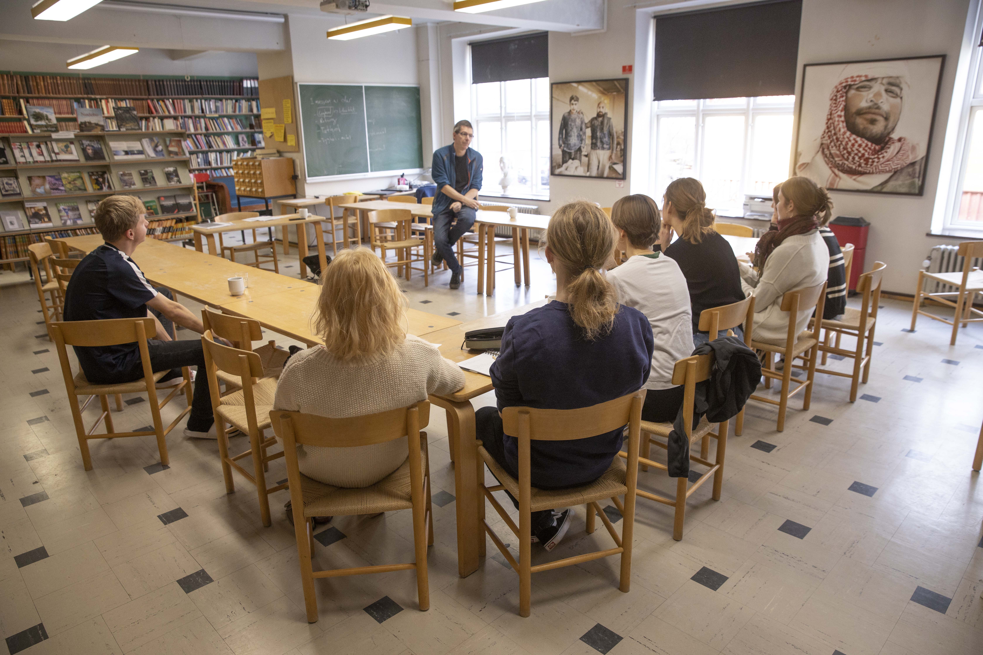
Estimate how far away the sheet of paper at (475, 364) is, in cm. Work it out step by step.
Edges: (458, 363), (493, 363)
Actual span ≈ 12.9 cm
Span in pixels = 493 − 458 = 35 px
Focal length ≈ 630 px
Distance from the camera = focal length × actual span / span in pixels = 630 × 12.9 / 35 = 232.2 cm
